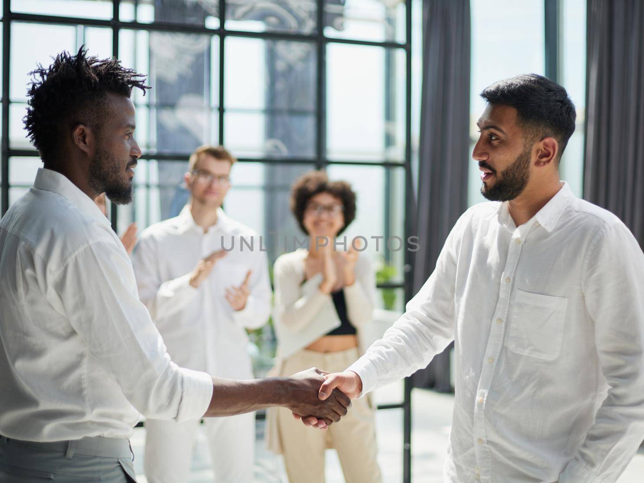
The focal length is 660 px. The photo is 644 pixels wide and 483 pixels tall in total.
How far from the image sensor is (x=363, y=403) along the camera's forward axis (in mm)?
2839

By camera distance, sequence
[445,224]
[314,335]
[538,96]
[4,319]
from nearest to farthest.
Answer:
[4,319]
[538,96]
[314,335]
[445,224]

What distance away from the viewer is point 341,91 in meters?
3.22

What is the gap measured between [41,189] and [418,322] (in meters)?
1.07

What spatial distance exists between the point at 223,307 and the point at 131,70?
145cm

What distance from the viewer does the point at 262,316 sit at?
2917 millimetres

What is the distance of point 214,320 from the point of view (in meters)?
2.86

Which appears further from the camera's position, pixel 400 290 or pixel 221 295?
pixel 400 290

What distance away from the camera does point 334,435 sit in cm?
282

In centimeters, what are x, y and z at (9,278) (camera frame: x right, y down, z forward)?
(-66, 8, 137)

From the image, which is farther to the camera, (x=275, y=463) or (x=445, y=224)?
(x=445, y=224)

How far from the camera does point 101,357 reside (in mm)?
1383

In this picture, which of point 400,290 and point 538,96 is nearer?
point 538,96

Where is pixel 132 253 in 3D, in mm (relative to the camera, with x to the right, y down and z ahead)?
(-847, 55, 2929)

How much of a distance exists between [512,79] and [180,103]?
1790 millimetres

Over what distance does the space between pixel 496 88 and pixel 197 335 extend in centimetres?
170

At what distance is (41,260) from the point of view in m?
1.35

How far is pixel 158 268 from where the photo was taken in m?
2.93

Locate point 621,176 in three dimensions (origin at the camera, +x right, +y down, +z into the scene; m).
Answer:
(2.22, -0.48, 4.85)

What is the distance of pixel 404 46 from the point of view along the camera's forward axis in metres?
3.22

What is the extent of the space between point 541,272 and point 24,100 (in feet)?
7.39

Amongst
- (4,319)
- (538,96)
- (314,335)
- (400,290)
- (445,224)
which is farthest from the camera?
(445,224)

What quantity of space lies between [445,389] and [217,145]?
3.84m
